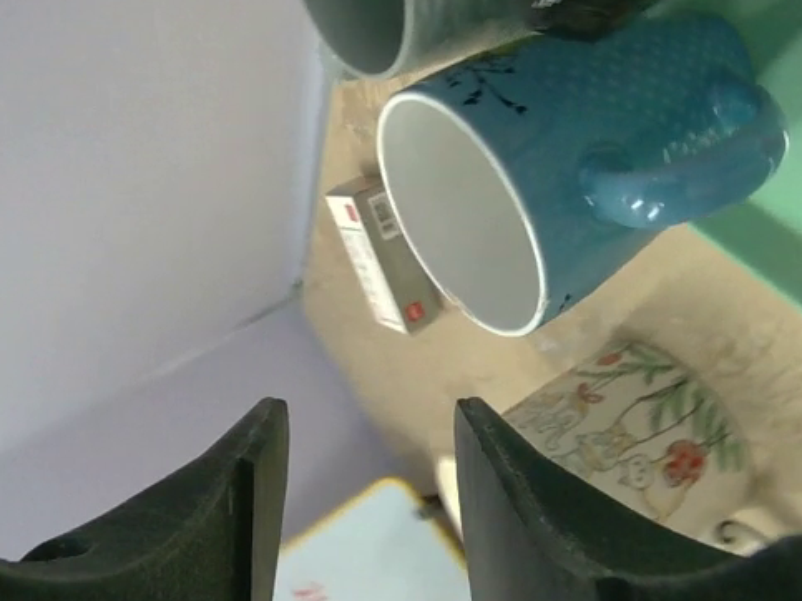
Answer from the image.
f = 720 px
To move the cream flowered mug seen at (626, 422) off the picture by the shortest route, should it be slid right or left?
right
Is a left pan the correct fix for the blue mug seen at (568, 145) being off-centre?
no
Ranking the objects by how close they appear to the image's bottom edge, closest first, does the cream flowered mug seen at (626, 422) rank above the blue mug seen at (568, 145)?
yes
